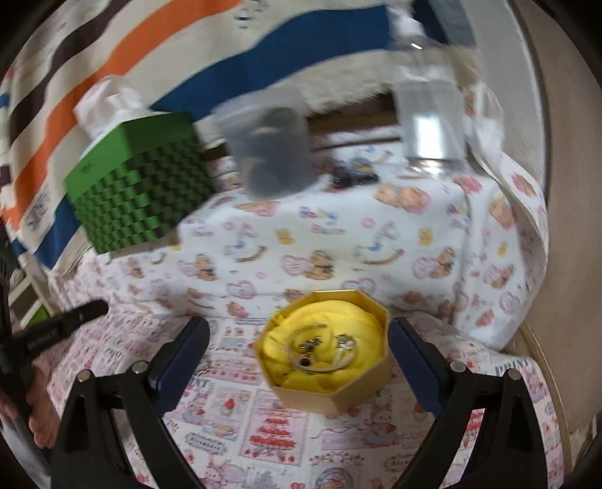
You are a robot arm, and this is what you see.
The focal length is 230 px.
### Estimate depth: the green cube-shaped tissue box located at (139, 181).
17.7 cm

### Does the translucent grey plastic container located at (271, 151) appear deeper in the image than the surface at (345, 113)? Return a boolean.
false

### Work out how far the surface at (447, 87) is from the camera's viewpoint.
13.9 cm

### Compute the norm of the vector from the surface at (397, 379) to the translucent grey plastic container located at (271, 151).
23.5 cm

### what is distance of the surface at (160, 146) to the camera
20.2 cm

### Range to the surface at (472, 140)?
16.2 cm

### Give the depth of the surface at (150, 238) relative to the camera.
21.5 cm

